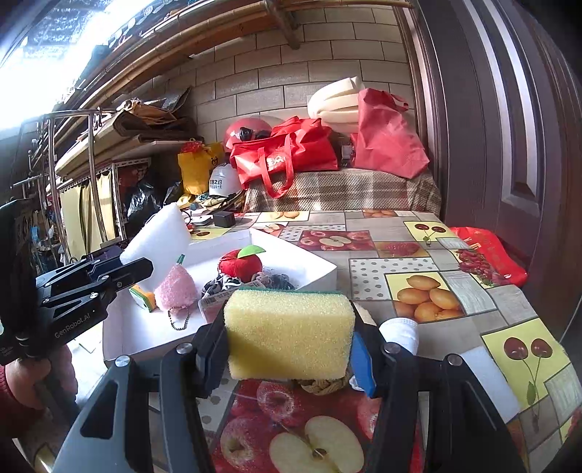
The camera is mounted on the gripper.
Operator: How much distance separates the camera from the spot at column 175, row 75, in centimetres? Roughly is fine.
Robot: 102 cm
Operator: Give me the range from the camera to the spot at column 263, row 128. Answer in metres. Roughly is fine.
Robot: 0.90 m
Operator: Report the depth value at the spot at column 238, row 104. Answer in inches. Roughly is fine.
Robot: 41 in
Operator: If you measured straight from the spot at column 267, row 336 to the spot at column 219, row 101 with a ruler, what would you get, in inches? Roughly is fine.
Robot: 53 in
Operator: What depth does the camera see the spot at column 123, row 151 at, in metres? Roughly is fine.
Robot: 0.76 m
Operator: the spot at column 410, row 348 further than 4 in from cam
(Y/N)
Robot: Y
